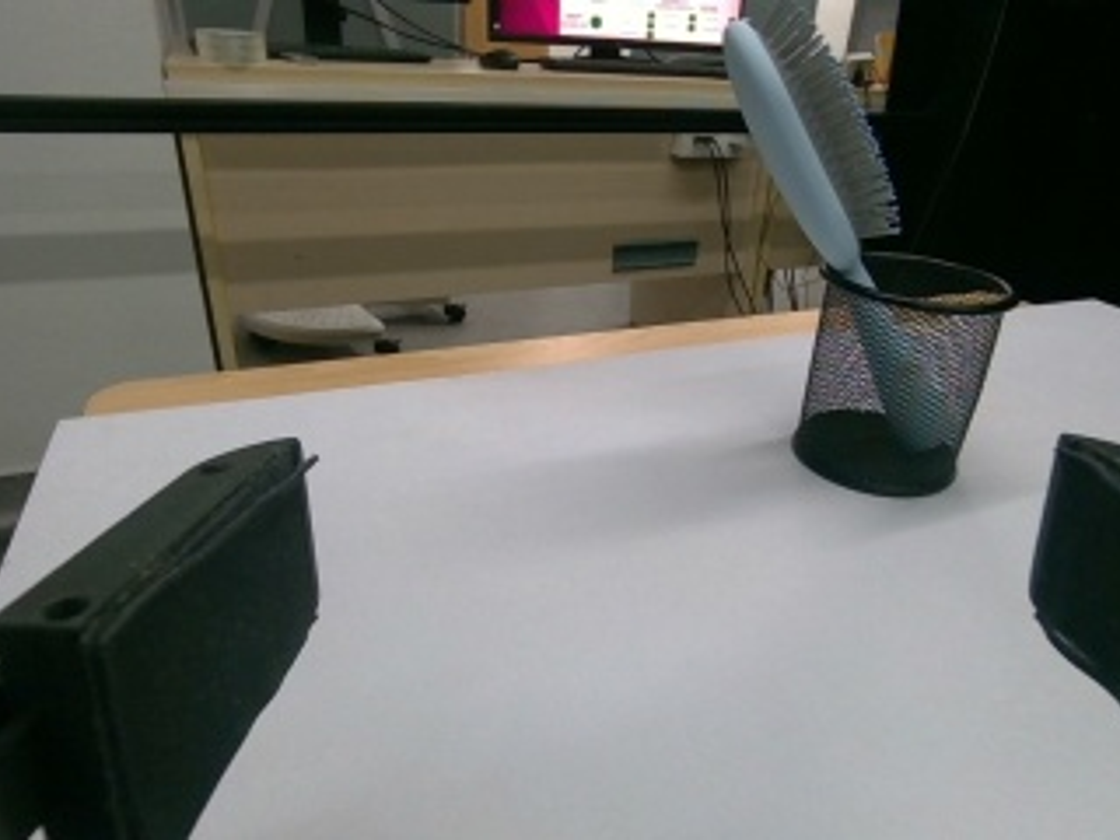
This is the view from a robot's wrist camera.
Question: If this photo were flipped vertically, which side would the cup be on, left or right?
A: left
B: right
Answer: B: right

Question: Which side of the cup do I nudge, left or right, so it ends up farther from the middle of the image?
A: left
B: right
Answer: A: left

